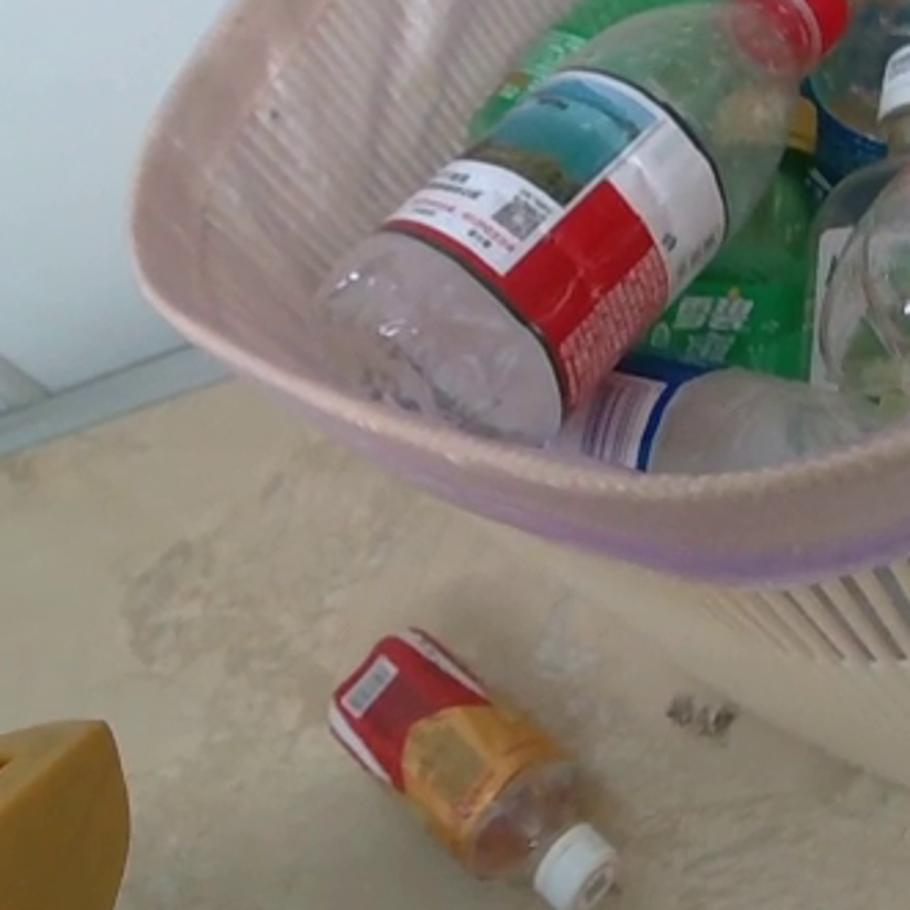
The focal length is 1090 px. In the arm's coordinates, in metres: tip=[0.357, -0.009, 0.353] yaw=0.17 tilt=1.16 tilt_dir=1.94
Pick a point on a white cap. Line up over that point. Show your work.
White cap: pixel (578, 864)
Spot straight below the gripper: below the picture
Offset right in the picture ≈ -0.123 m
Offset up in the picture ≈ 0.070 m
Picture right, in the arm's axes = (cos(yaw), sin(yaw)) = (cos(0.17), sin(0.17)) = (0.986, 0.169)
Picture up, in the arm's axes = (-sin(yaw), cos(yaw)) = (-0.169, 0.986)
Move = offset right × picture right + offset up × picture up = -0.123 × (0.986, 0.169) + 0.070 × (-0.169, 0.986) = (-0.133, 0.048) m
New position = tip + move = (0.357, -0.009) + (-0.133, 0.048) = (0.224, 0.039) m
Length of the move = √((-0.133)² + 0.048²) = 0.141 m
Already lined up (within 0.02 m)? 0.141 ≥ 0.02, so no
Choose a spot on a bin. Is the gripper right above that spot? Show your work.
Bin: pixel (284, 317)
Spot straight below the gripper: below the picture
Offset right in the picture ≈ -0.110 m
Offset up in the picture ≈ 0.156 m
Picture right, in the arm's axes = (cos(yaw), sin(yaw)) = (cos(0.17), sin(0.17)) = (0.986, 0.169)
Picture up, in the arm's axes = (-sin(yaw), cos(yaw)) = (-0.169, 0.986)
Move = offset right × picture right + offset up × picture up = -0.110 × (0.986, 0.169) + 0.156 × (-0.169, 0.986) = (-0.135, 0.135) m
New position = tip + move = (0.357, -0.009) + (-0.135, 0.135) = (0.222, 0.126) m
Length of the move = √((-0.135)² + 0.135²) = 0.191 m
Lined up (within 0.02 m)? 0.191 ≥ 0.02, so no
